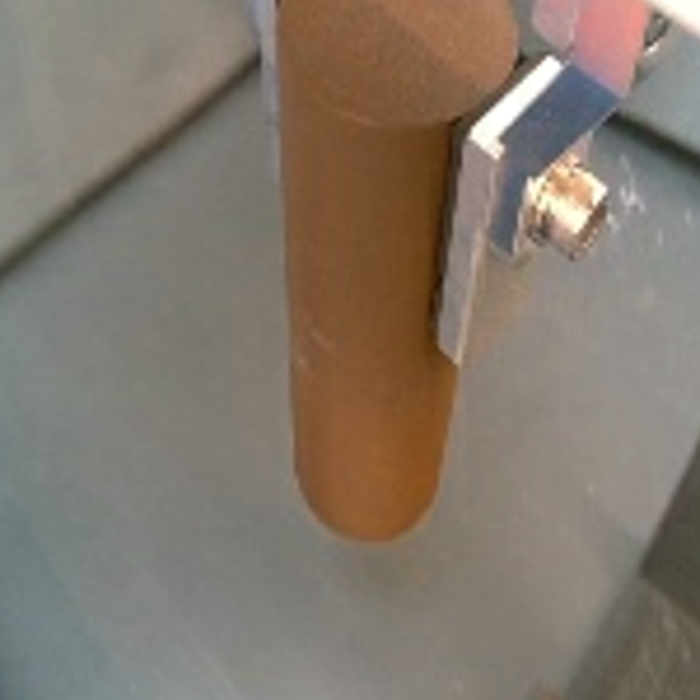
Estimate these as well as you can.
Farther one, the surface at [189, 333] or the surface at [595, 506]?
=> the surface at [189, 333]
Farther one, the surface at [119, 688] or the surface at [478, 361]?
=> the surface at [478, 361]
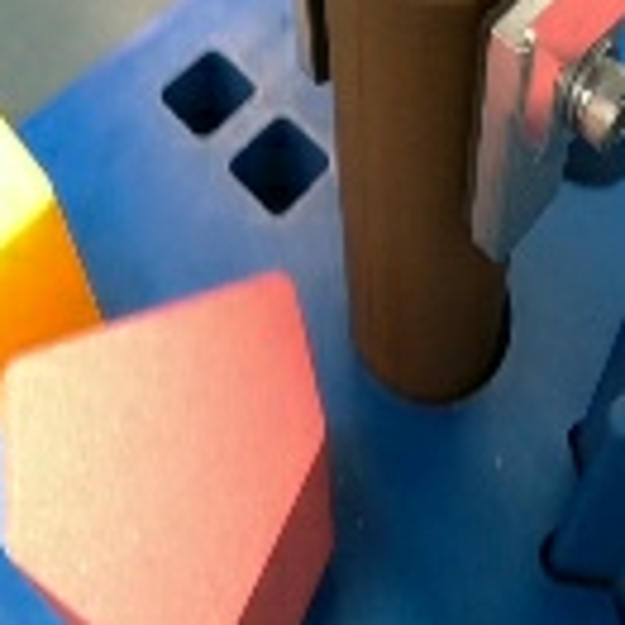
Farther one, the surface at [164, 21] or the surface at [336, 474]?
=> the surface at [164, 21]
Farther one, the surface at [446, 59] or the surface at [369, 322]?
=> the surface at [369, 322]
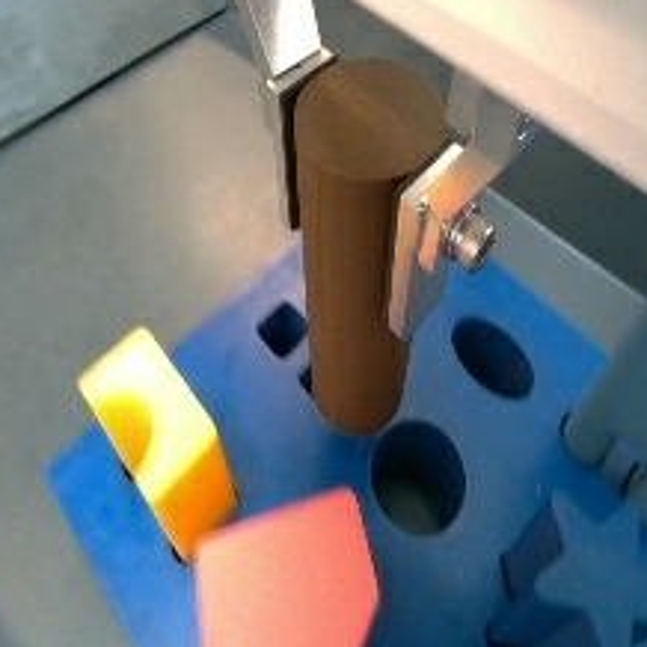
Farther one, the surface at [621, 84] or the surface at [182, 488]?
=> the surface at [182, 488]
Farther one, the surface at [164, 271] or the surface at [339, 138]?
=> the surface at [164, 271]
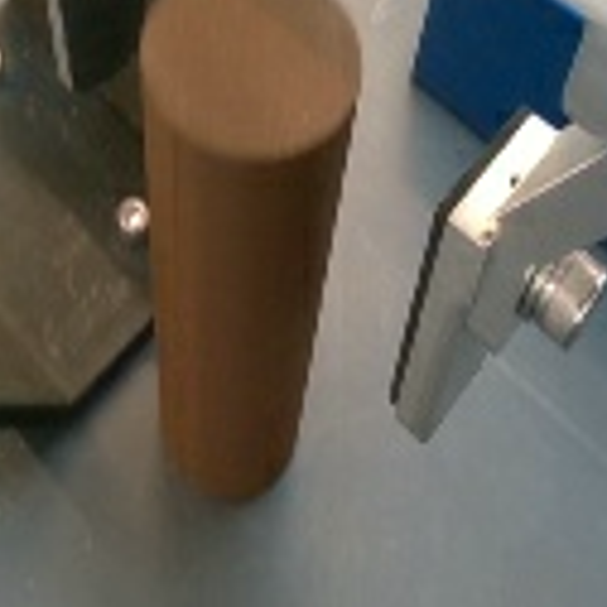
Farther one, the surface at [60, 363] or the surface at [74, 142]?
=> the surface at [74, 142]
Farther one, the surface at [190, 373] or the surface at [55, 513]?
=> the surface at [55, 513]
